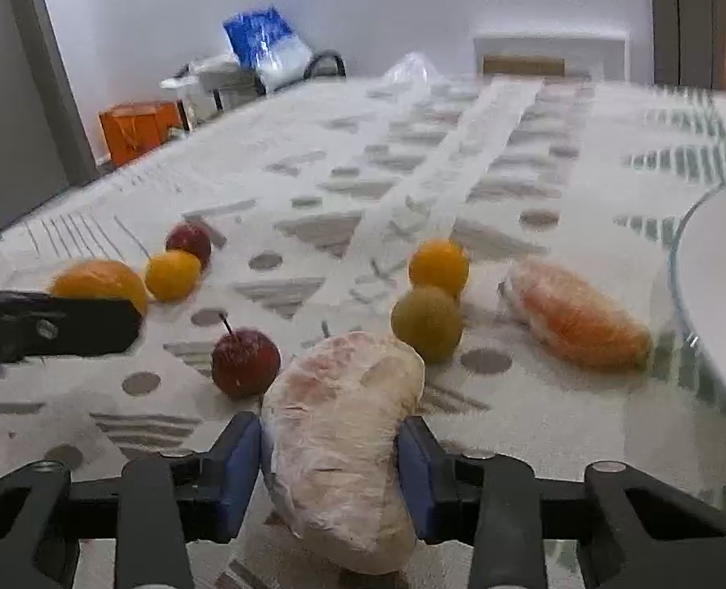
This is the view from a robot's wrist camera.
| further back: the wrapped pomelo wedge located at (344, 436) or the green-yellow fruit located at (427, 325) | green-yellow fruit |
| the small mandarin located at (439, 268) behind the spot at pixel (404, 551) (depth) (m) | 0.13 |
| nearest to cam (the small red apple located at (245, 363)|the spot at pixel (711, 338)) | spot at pixel (711, 338) |
| the spot at pixel (188, 107) depth estimate (m) | 2.08 |
| depth at the spot at pixel (294, 53) (m) | 1.85 |
| camera range to the spot at pixel (408, 60) (m) | 1.65 |
| depth to the spot at pixel (393, 266) (m) | 0.27 |
